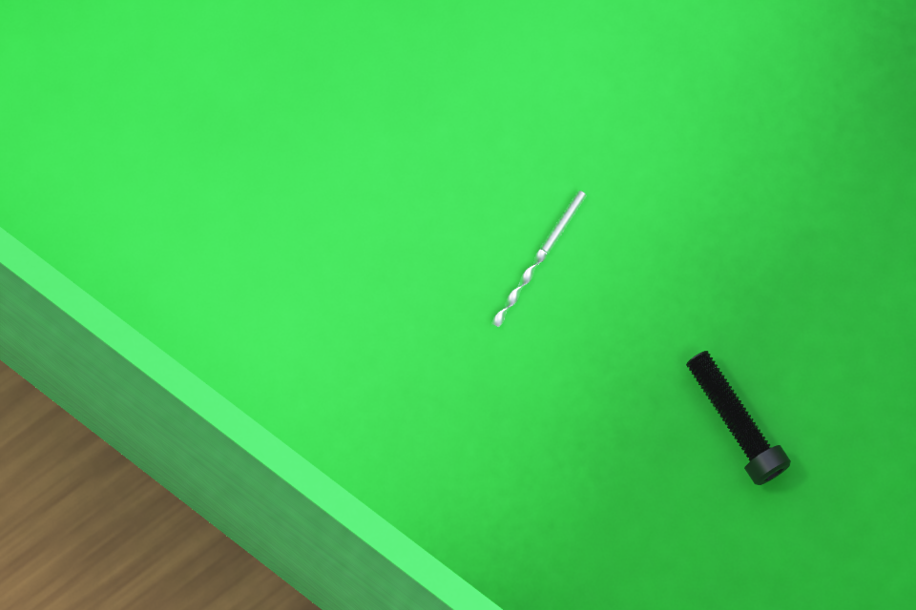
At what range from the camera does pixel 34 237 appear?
78.1cm

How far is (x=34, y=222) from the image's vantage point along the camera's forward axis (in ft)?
2.566

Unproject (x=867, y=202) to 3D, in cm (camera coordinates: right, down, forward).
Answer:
(12.3, -3.1, 77.1)

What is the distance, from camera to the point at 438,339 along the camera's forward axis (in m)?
0.765

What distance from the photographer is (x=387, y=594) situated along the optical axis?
1.920ft

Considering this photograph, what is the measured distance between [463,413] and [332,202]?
0.077m

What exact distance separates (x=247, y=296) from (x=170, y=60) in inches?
3.20

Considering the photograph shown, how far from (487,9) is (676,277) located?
4.12 inches

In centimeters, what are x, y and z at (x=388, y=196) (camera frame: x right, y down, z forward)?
(-2.1, -3.3, 77.9)

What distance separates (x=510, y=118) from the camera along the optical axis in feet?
2.573

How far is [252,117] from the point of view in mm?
789

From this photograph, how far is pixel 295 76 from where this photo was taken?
31.17 inches

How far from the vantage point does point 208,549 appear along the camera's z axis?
753 millimetres

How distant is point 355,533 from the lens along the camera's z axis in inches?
20.79

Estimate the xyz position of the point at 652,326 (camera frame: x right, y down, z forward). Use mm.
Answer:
(58, 6, 763)

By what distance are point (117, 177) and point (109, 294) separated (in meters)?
0.038

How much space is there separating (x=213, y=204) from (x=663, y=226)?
13.7 centimetres

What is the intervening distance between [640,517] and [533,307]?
71mm
